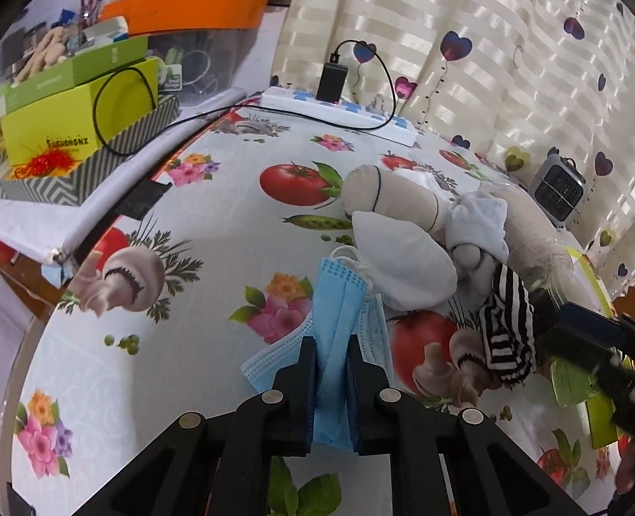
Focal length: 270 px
- How much larger is the depth of the beige rolled sock at column 397, row 196 than that of the soft white cloth pouch at column 404, row 261 in cm? Round it. Use a full sentence.
- The offset in depth of the beige rolled sock at column 397, row 196 relative to the soft white cloth pouch at column 404, row 261 is 3 centimetres.
- What's the depth of the black-and-white striped sock at column 508, row 323 in this frame in cm? Round it. Use a full sentence.
- The black-and-white striped sock at column 508, row 323 appears at a camera distance of 15 centimetres.
- point column 204, row 381 further than 8 centimetres from cam
Write 1 for yes and 0 for no.
- 1
- How far away from the viewer does point column 229, row 166 sit in cm? Round it. Use a full sentence.
- The distance between the lens and point column 229, row 166 is 24 centimetres.
- How far is the soft white cloth pouch at column 404, row 261 to the black-and-white striped sock at column 508, row 323 in cm? Round it. Use a full sentence.
- From the soft white cloth pouch at column 404, row 261 to the black-and-white striped sock at column 508, row 323 it is 9 centimetres.
- Which is closer to the camera if you compare point column 233, row 78 and point column 458, row 358? Use a full sentence.
- Of point column 233, row 78 and point column 458, row 358, nearest the camera position is point column 458, row 358.
